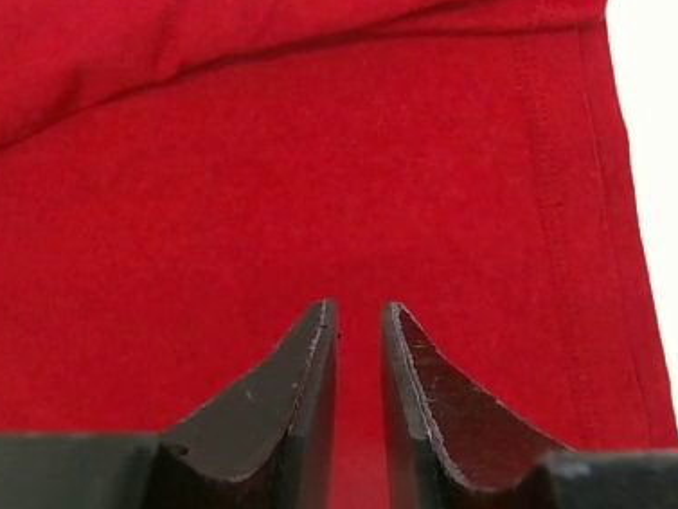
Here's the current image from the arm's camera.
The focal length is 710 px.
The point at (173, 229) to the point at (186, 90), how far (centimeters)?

5.4

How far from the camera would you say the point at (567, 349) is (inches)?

10.5

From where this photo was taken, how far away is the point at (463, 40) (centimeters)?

26.5

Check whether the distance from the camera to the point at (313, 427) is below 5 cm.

nope

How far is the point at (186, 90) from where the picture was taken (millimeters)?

275

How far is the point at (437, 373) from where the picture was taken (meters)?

0.103

